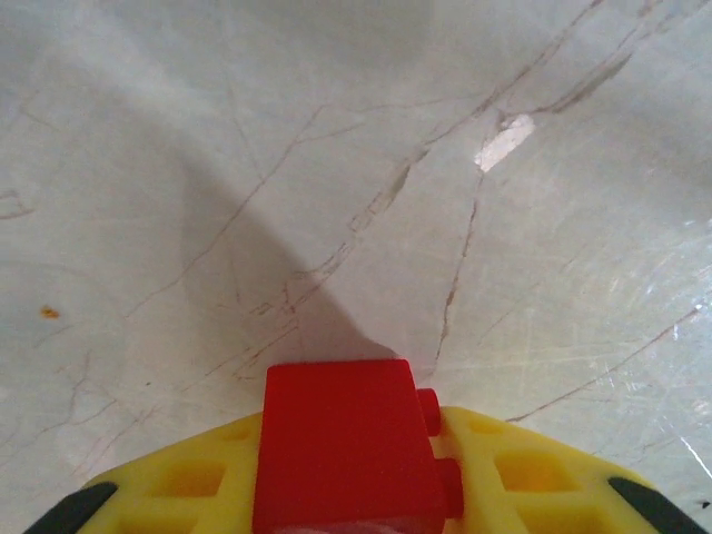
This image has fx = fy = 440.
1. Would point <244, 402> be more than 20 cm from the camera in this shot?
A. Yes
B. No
B
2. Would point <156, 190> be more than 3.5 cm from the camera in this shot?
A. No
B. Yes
B
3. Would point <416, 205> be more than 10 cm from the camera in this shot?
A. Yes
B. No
B
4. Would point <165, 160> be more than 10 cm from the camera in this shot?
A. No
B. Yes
A
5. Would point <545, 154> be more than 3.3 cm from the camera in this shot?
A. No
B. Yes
B
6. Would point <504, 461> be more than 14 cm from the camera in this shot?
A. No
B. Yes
A
